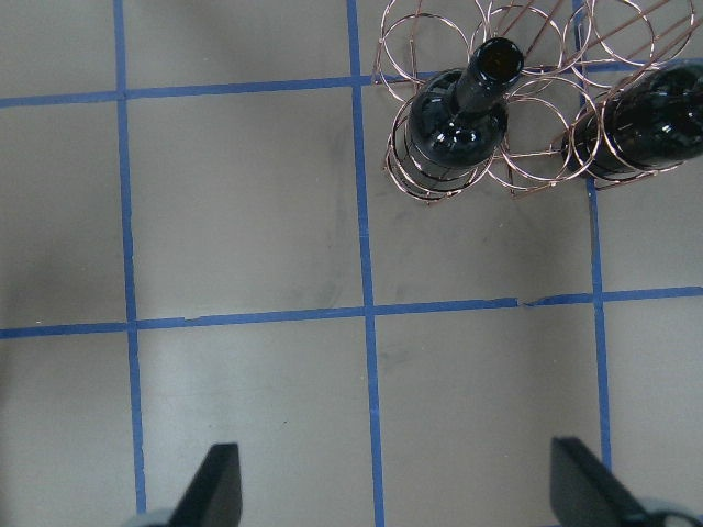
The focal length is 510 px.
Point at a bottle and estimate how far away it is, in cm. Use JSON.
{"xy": [457, 120], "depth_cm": 34.3}
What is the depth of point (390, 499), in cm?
52.1
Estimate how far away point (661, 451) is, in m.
0.523
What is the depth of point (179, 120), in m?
0.521
